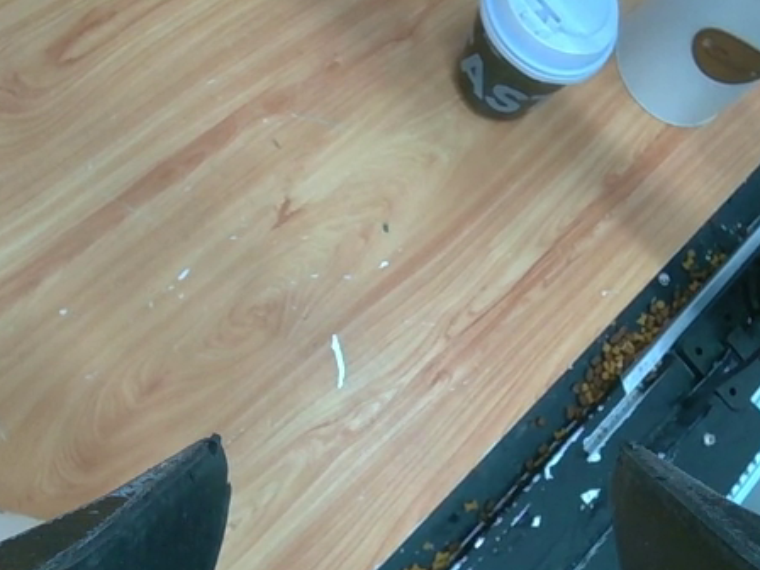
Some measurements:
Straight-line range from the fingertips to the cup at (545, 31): three hundred fifty-six millimetres.
